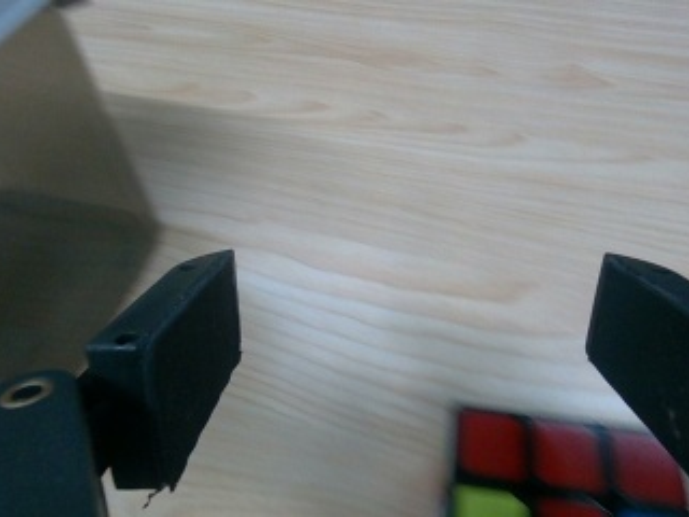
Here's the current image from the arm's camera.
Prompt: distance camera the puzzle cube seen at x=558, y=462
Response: ~11 cm

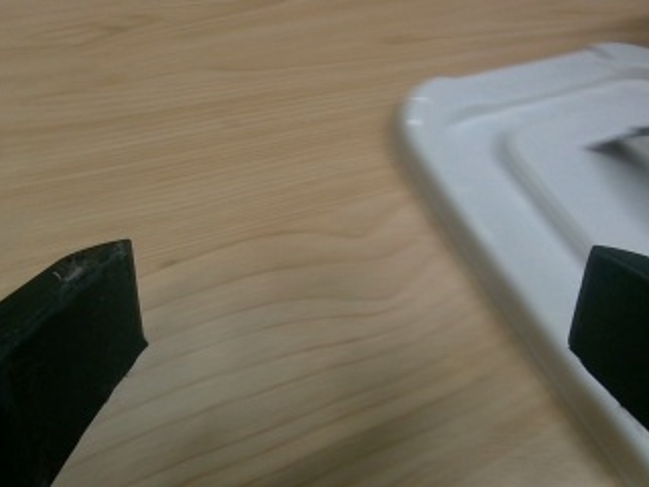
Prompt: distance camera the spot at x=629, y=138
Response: ~20 cm

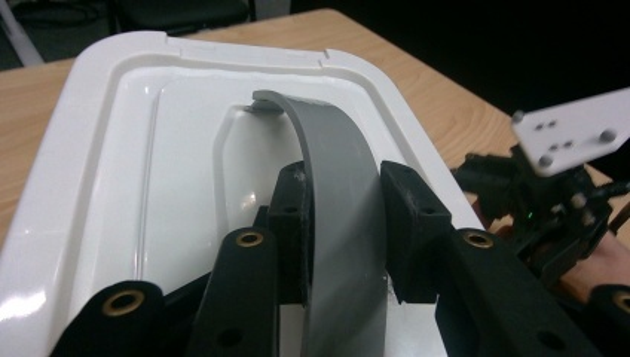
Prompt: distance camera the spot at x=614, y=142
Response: ~17 cm

